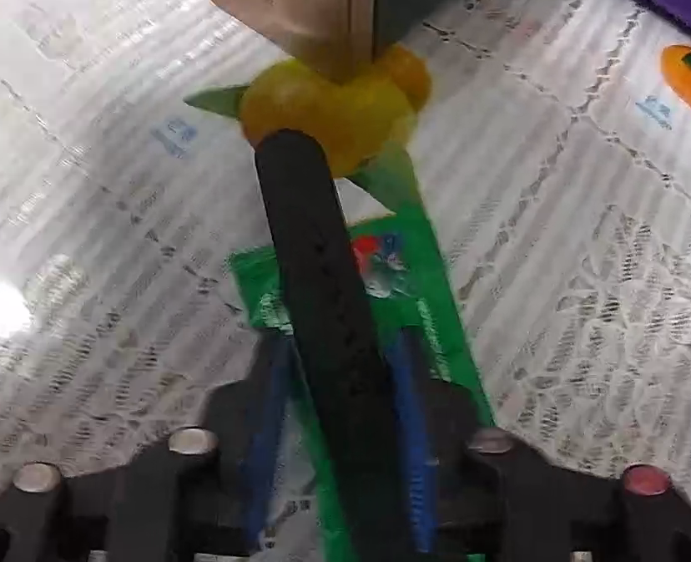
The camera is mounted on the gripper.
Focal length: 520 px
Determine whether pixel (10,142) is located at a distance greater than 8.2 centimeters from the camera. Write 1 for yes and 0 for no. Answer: 1
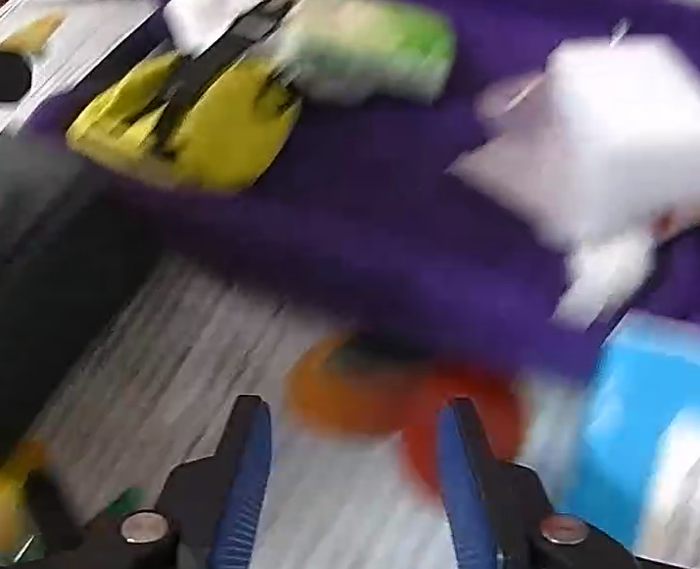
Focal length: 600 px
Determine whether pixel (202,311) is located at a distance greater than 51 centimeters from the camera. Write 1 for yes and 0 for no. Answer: 0
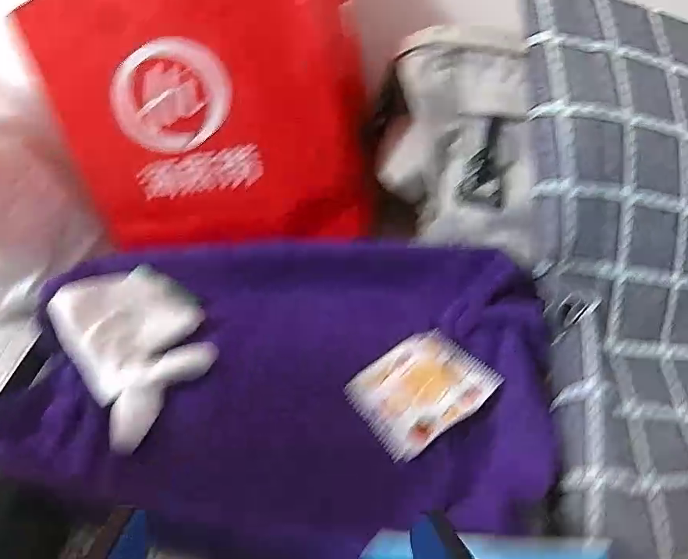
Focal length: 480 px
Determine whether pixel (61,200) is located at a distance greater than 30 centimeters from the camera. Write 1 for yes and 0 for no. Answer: 1
